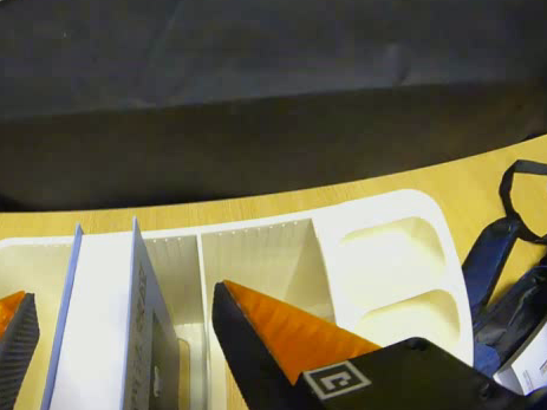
**The point at x=297, y=38 vs the white bookshelf at x=386, y=255, which is nearer the lens? Answer in a sentence.**
The nearer to the camera, of the point at x=297, y=38 and the white bookshelf at x=386, y=255, is the white bookshelf at x=386, y=255.

**Seen from the camera, which is farther off, the white book at x=98, y=359 or the point at x=299, y=220? Answer in a sentence.**
As for the white book at x=98, y=359 and the point at x=299, y=220, the farther away is the point at x=299, y=220.

**What's the depth to the point at x=378, y=148 in centimetres? No need to be exact. Answer in a sentence.**
The camera sees the point at x=378, y=148 at a depth of 50cm.

**Quick one: depth of the point at x=188, y=175 in centimetres? No need to be exact. Answer in a sentence.**
By my estimate, the point at x=188, y=175 is 47cm from the camera.

**Camera distance of the point at x=131, y=144 in centimetres? No need to be exact. Answer in a sentence.**
The depth at the point at x=131, y=144 is 41cm.

**How far is the point at x=435, y=214 from where the picture was taken in centimetres? No need to be exact. Answer in a sentence.**
By my estimate, the point at x=435, y=214 is 28cm from the camera.

**How far into the scene is the point at x=99, y=215, counting from the camera in centimetres? No need to be exact. Answer in a sentence.**
The photo places the point at x=99, y=215 at a depth of 47cm.

**Give an estimate of the distance between the white book at x=98, y=359 and the white bookshelf at x=386, y=255. Report lengths in centimetres. No need to be exact. Answer in a sentence.**
The white bookshelf at x=386, y=255 lies at a distance from the white book at x=98, y=359 of about 21cm.

